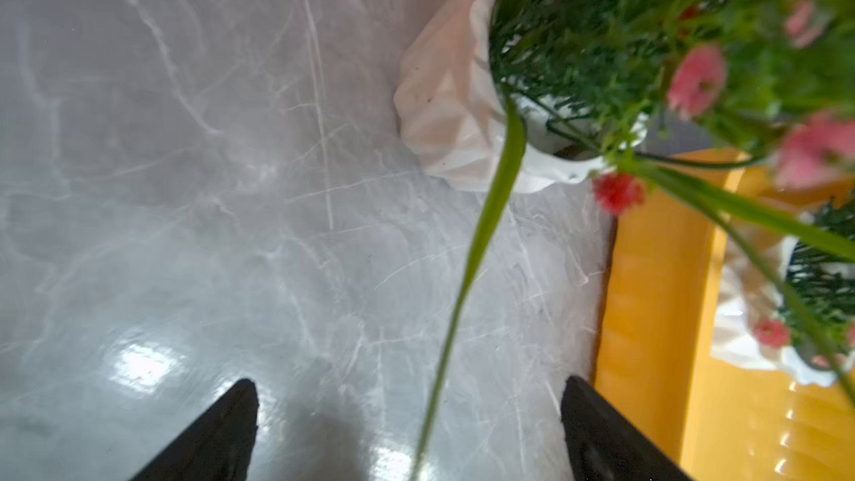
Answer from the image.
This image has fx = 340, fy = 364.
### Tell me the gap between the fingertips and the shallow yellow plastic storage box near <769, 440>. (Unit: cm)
About 39.2 cm straight-line.

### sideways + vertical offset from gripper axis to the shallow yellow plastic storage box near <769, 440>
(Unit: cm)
Go 30.8 cm right and 21.5 cm down.

